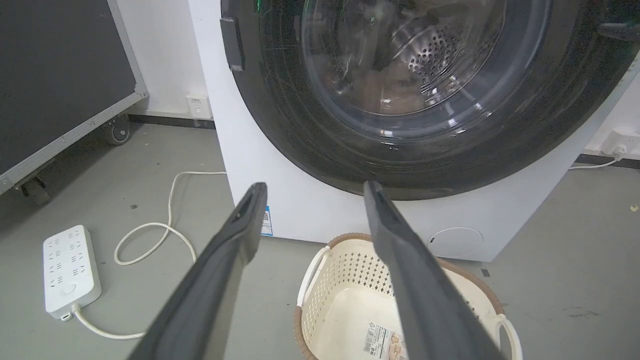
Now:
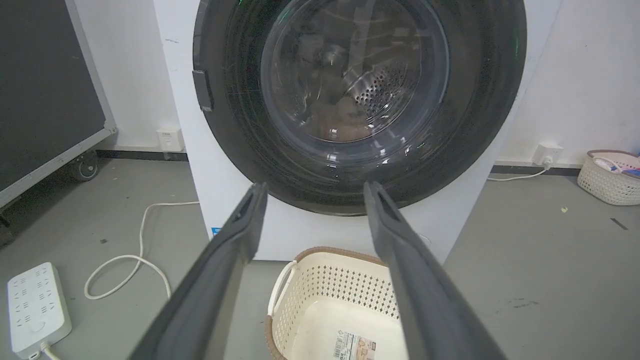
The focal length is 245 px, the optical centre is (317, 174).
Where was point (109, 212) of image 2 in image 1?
[140, 177]
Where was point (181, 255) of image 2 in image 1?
[209, 226]
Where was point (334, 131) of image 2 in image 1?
[384, 101]
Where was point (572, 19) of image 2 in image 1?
out of view
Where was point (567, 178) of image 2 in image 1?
[637, 172]
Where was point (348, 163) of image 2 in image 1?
[395, 140]
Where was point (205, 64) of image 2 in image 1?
[235, 10]
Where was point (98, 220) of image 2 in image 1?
[130, 185]
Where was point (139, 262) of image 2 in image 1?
[167, 230]
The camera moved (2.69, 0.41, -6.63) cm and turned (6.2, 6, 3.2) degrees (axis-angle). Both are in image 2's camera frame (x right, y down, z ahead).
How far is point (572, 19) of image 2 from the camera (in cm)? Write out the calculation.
Match in image 1: out of view, so can't triangulate
Depth ~ 78.9 cm
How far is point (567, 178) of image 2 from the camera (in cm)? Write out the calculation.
Match in image 1: (637, 172)
Lens distortion: too large to triangulate
Depth ~ 110.3 cm
